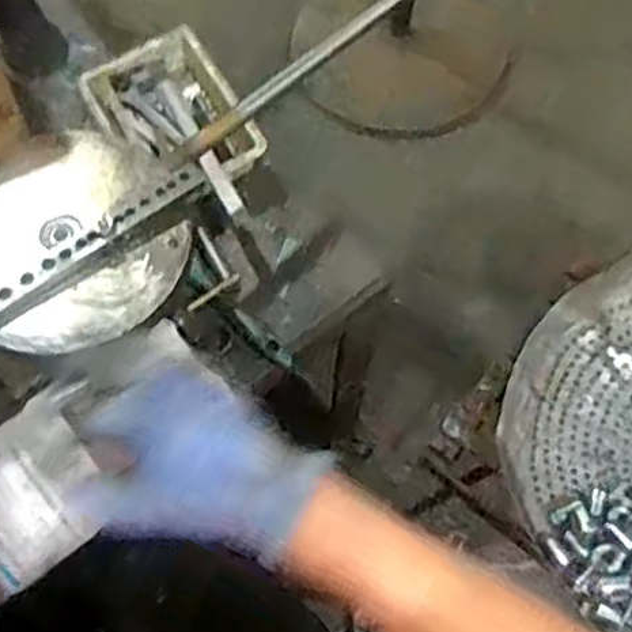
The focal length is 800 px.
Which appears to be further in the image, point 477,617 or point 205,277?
point 205,277

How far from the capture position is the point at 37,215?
23.47 inches

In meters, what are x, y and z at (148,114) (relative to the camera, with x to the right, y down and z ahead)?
(-0.169, -0.201, 0.796)

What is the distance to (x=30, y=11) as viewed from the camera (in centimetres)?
86.5

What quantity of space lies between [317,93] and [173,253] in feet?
3.758

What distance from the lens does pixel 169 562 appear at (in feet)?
2.126

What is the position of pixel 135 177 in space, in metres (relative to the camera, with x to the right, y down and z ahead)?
(-0.142, -0.108, 0.619)

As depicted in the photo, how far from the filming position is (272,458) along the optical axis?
0.394 metres

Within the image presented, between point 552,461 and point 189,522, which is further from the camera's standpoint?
point 552,461

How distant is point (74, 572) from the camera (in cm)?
64.8

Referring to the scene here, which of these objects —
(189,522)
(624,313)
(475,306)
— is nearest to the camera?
(189,522)

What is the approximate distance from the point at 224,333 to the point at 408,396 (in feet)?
2.613

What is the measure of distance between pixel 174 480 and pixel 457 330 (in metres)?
1.174

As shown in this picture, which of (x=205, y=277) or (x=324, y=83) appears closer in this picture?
(x=205, y=277)

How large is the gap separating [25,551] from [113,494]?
30.7cm

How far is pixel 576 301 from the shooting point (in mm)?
780

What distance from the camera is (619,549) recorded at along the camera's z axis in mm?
664

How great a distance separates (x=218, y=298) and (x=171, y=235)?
12.1 cm

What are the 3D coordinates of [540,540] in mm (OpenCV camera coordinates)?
(186, 188, 688)

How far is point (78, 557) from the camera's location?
2.140 feet

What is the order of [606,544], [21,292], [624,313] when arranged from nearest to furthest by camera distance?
1. [21,292]
2. [606,544]
3. [624,313]

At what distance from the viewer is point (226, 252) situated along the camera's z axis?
2.460 ft

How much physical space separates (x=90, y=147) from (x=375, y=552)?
1.289 feet
